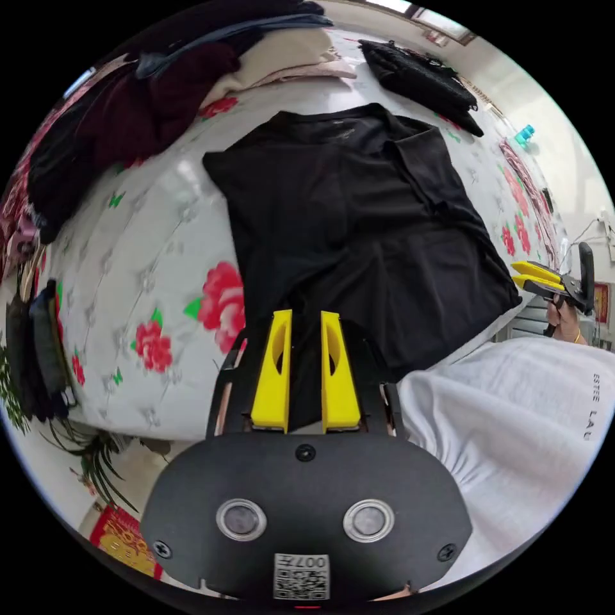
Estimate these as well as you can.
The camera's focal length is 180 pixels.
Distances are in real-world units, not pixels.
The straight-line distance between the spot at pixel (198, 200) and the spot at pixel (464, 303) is 53cm.
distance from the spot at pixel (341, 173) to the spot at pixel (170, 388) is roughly 47cm
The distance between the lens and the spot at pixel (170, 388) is 25cm.
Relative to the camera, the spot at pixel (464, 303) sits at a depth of 28cm.
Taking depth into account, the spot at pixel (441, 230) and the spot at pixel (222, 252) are 39cm apart.
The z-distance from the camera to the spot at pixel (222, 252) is 25cm.
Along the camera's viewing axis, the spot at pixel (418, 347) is 27cm out.
